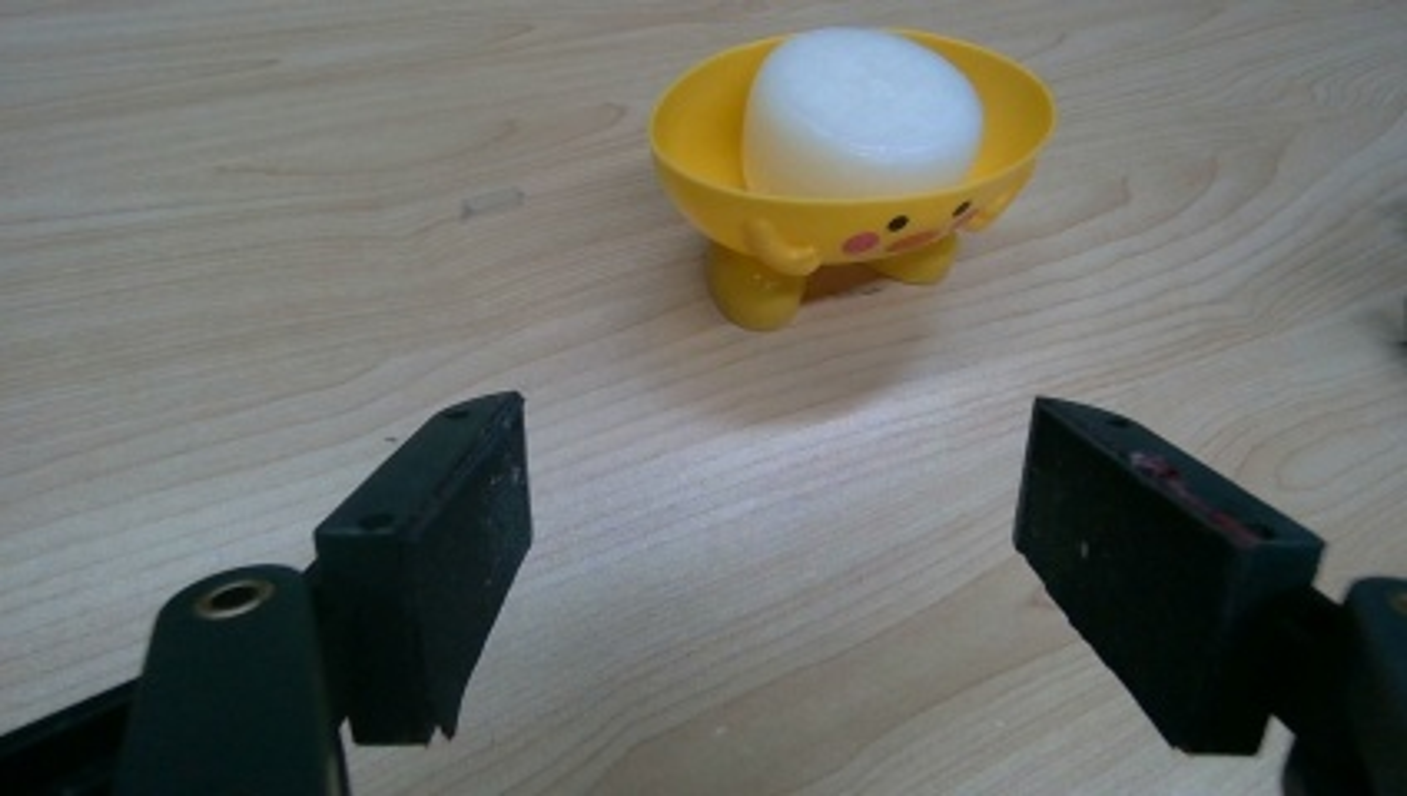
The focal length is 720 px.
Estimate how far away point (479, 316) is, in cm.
21.4
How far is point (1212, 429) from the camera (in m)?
0.22
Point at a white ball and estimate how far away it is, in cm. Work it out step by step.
Pixel: (861, 124)
Edge pixels: (748, 112), (980, 112)
Size in pixels = 980 − 748 = 232 px
Physical size ≈ 6.2 cm
Distance from the camera = focal length × physical size ÷ size in pixels = 720 × 6.2 ÷ 232 = 19.2 cm
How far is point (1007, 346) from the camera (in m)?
0.23
